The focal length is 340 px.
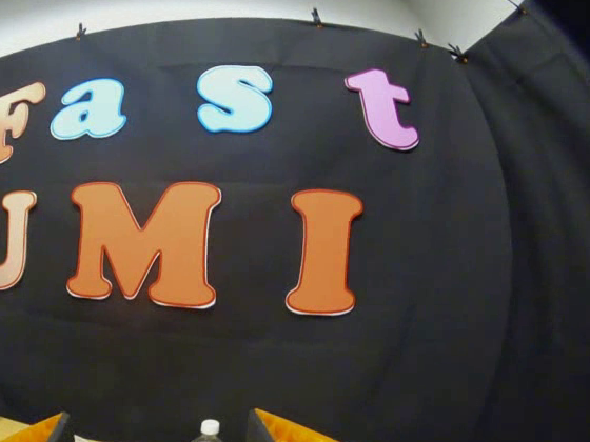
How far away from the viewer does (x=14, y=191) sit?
64.3 cm

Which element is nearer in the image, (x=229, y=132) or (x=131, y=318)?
(x=131, y=318)

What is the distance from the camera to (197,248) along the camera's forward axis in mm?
674

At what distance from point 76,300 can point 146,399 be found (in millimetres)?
302

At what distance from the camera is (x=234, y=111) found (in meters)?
0.755

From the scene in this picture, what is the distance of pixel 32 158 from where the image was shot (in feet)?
2.190

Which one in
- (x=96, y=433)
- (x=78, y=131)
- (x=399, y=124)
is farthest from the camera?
(x=399, y=124)

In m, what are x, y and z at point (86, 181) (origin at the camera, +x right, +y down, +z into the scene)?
(-0.454, -0.119, 0.673)

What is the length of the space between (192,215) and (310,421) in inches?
22.57

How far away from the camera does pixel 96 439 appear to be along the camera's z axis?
1.780ft

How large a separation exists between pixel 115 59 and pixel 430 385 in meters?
1.222

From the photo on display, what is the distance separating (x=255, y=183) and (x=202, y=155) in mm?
134

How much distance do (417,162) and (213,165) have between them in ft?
1.590

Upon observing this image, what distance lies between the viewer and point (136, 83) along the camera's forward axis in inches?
29.24

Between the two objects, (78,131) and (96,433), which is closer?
(96,433)

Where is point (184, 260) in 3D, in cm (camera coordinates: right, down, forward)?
(-22.0, 9.1, 66.5)

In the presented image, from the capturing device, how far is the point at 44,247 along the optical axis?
0.626 metres

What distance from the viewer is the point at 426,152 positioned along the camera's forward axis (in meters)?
0.811

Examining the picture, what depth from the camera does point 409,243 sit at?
75.2 cm

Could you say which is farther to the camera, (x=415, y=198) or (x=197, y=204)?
(x=415, y=198)

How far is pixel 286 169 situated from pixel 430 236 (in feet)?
1.209

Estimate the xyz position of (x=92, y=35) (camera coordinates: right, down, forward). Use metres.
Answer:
(-0.507, -0.683, 0.772)

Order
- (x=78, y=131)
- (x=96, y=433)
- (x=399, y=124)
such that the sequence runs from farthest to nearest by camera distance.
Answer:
(x=399, y=124), (x=78, y=131), (x=96, y=433)
